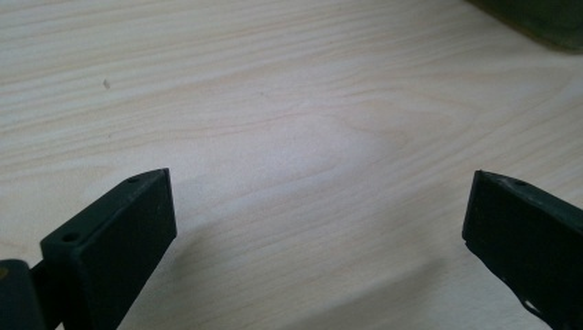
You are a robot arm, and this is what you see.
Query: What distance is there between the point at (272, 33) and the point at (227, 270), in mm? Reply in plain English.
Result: approx 115 mm
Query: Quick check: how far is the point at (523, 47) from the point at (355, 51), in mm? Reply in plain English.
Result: Somewhere around 88 mm.
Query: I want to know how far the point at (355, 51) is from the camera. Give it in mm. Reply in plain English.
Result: Looks like 147 mm.
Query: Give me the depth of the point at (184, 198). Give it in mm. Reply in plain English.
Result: Looks like 110 mm.
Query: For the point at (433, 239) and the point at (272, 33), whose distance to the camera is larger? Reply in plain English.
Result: That would be the point at (272, 33).
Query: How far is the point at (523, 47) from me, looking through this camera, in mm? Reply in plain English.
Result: Approximately 152 mm.
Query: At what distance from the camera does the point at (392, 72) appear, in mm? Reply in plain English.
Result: Depth: 142 mm.
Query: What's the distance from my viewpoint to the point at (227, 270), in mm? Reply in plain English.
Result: The camera is 99 mm from the point at (227, 270).
